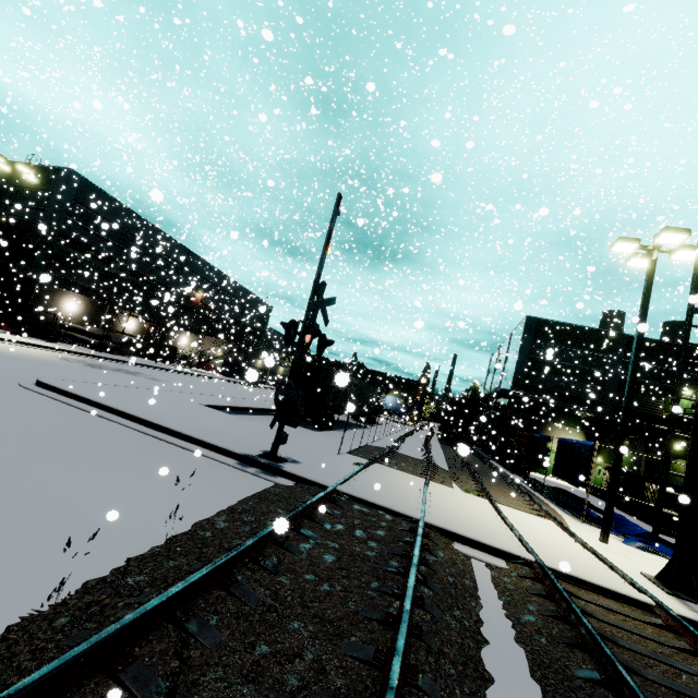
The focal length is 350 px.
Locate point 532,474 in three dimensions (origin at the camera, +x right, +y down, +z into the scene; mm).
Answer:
(15838, 10856, 30078)

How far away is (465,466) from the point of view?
20.4m

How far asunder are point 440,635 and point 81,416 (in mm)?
10041

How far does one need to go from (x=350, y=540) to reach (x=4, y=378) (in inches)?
495

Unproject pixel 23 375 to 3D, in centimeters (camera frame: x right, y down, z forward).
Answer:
(-1178, 97, 1262)

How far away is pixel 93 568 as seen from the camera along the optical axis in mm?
3719

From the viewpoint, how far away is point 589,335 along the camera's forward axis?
113ft

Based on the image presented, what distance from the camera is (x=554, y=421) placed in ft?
111

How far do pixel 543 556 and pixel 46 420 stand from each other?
38.6 ft

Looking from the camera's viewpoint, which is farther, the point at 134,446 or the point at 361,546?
the point at 134,446

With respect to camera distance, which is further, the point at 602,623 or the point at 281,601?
the point at 602,623

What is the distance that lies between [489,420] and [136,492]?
47515 millimetres

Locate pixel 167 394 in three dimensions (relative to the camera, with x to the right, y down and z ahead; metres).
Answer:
(-8.39, 2.09, 16.12)

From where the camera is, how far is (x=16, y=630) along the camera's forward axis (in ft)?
9.02

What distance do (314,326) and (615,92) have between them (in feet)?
27.0

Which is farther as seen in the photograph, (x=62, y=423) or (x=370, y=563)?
(x=62, y=423)

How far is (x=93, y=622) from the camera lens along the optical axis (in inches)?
116

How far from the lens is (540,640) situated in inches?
183

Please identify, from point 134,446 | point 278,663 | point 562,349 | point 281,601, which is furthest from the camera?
point 562,349

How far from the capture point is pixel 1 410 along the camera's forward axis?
8.08 meters

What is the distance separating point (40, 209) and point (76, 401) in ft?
105

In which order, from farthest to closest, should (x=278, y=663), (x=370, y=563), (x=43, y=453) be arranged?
(x=43, y=453) > (x=370, y=563) > (x=278, y=663)

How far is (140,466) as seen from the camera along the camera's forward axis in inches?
276
